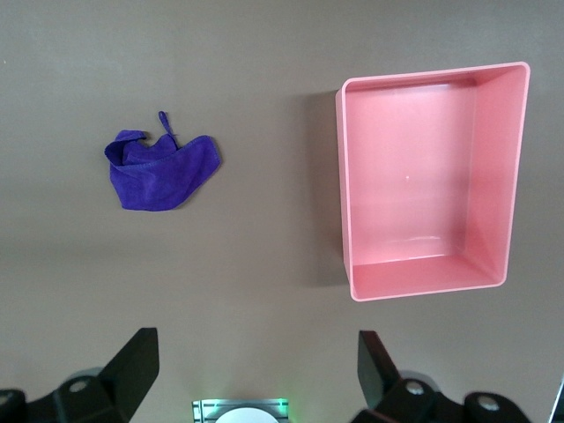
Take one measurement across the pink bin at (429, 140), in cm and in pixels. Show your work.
True size ~ 24.5 cm
Edge pixels: (341, 187), (517, 177)
Size in pixels = sqrt((517 - 341)**2 + (187 - 177)**2) = 176 px
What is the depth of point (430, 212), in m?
0.581
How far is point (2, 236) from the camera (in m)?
0.574
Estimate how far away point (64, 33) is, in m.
0.485
